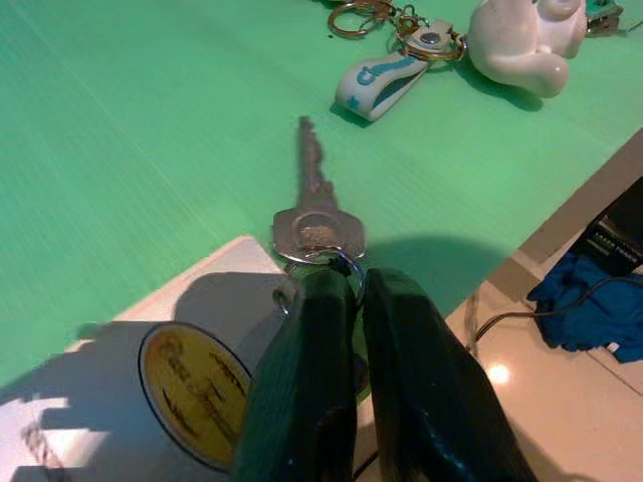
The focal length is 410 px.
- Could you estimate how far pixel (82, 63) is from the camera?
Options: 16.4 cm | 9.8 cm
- 16.4 cm
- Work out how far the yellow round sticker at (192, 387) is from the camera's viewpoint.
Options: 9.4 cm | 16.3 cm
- 9.4 cm
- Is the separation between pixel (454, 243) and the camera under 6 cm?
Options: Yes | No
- No
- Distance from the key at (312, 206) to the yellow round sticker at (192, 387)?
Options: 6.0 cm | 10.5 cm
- 6.0 cm
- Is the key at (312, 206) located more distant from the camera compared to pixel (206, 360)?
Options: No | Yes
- Yes
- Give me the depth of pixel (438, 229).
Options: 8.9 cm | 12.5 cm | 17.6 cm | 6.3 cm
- 12.5 cm
